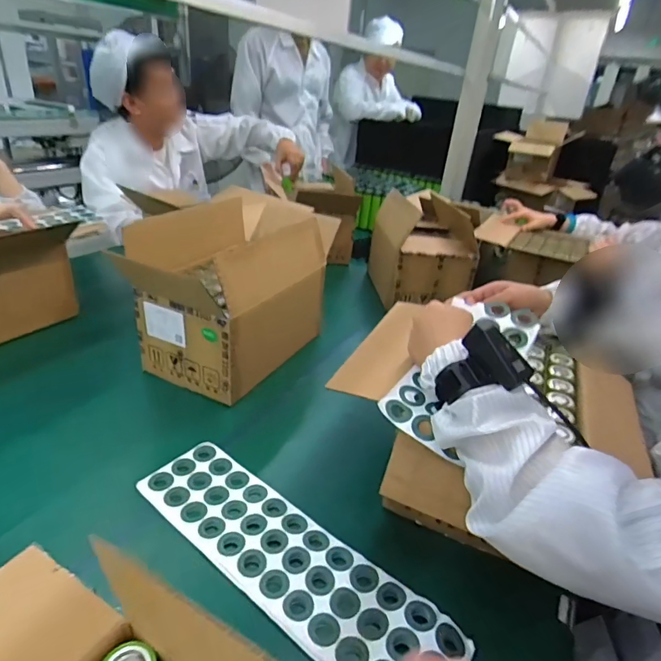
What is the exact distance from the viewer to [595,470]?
1.214 ft

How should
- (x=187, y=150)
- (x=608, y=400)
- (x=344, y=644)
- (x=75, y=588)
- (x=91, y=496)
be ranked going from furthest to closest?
(x=187, y=150) → (x=91, y=496) → (x=608, y=400) → (x=344, y=644) → (x=75, y=588)

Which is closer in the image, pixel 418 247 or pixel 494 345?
pixel 494 345

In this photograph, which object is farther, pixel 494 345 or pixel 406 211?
pixel 406 211

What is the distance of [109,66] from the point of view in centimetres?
122.0

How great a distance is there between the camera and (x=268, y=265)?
721 mm

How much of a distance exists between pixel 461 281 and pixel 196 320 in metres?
0.623

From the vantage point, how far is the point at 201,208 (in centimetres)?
86.5

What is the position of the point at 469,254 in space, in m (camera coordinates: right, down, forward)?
(0.311, -0.170, 1.014)

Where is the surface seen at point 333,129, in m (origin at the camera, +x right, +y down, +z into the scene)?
(0.012, -0.970, 2.186)

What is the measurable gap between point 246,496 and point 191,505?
0.066 meters

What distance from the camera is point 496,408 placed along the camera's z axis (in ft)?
1.403

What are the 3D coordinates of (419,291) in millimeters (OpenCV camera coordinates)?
(203, -88, 1036)

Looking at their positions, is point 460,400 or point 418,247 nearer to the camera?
point 460,400

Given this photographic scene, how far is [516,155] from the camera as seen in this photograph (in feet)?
6.549

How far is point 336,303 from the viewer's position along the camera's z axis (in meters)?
1.229

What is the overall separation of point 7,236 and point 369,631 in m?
0.752

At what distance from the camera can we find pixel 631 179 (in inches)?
17.25

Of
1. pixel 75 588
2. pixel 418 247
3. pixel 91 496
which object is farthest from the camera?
pixel 418 247

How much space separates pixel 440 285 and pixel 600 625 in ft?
2.185

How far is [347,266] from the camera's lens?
4.424 feet

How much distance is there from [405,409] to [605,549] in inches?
8.65

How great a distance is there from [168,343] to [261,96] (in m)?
1.324
